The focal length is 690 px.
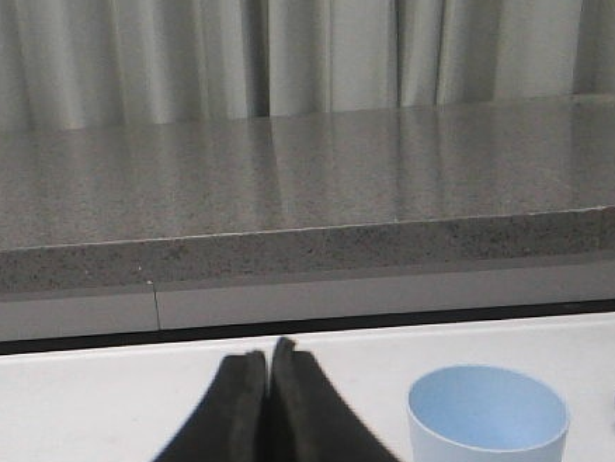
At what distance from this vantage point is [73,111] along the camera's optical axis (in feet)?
3.683

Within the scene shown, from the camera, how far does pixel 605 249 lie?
59.0 cm

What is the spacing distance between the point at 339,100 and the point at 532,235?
2.144ft

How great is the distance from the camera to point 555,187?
25.13 inches

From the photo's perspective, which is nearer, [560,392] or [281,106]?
[560,392]

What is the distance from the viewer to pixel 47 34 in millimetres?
1083

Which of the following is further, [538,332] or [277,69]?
[277,69]

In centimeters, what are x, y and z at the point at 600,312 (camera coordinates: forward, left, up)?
(62.1, -25.4, -7.1)

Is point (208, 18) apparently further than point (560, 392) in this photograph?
Yes

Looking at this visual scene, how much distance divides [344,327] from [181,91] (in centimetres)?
67.7

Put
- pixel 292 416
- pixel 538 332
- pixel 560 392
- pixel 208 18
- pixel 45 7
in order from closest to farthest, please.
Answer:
pixel 292 416
pixel 560 392
pixel 538 332
pixel 45 7
pixel 208 18

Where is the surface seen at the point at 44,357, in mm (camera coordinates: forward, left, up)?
(577, 225, -108)

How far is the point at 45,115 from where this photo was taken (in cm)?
114.4

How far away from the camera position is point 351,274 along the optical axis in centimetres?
59.0

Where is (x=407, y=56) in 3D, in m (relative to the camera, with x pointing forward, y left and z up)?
(1.160, -0.166, 0.289)

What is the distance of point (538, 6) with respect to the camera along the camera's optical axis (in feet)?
3.871

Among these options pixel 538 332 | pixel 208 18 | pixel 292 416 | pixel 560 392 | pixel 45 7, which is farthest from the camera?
pixel 208 18

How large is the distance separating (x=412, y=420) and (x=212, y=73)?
36.46 inches

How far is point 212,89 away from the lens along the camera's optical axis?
117.6 centimetres

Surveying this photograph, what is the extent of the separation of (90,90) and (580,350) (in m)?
0.872

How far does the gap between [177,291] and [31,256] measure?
0.405ft

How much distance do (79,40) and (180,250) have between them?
0.668m

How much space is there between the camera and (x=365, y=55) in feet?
3.779
